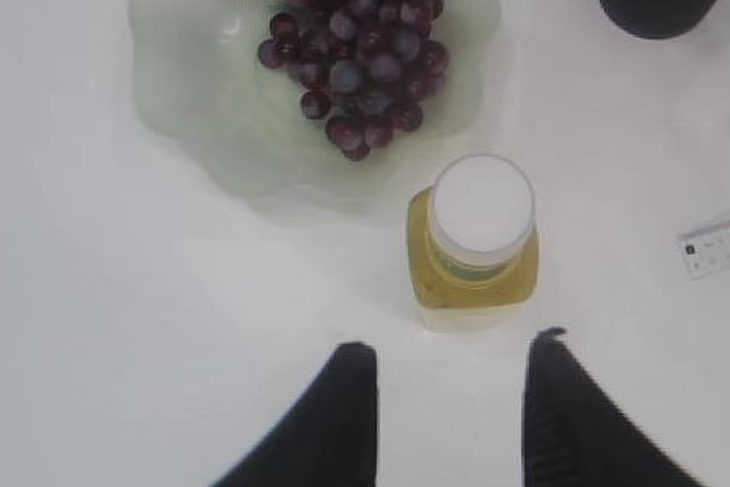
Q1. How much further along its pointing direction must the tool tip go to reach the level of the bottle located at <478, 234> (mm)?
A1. 153 millimetres ahead.

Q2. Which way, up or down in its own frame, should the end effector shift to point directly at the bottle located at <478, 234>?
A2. Shift down.

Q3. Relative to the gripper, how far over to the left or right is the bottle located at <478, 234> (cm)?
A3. 1.2 centimetres right, more or less.

